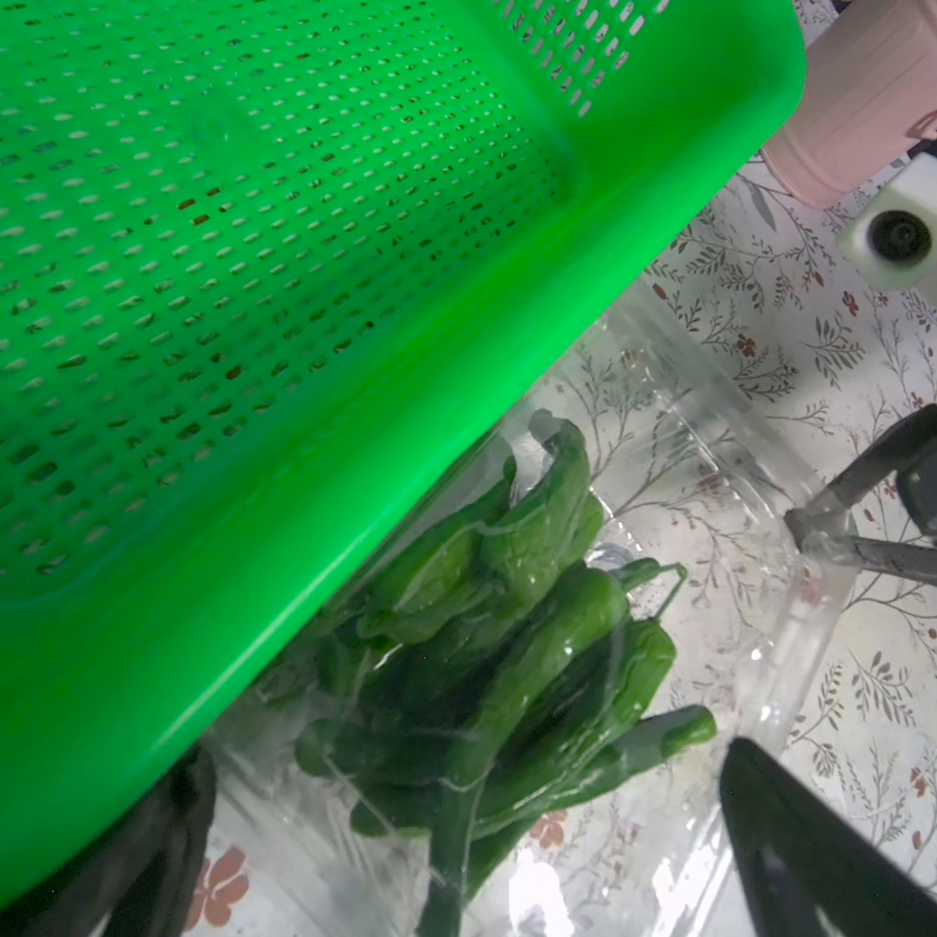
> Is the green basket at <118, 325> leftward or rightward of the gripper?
The answer is left.
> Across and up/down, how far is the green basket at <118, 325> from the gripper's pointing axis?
It's 0.107 meters left and 0.051 meters up.
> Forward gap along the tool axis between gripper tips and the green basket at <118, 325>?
Around 0.102 meters forward.
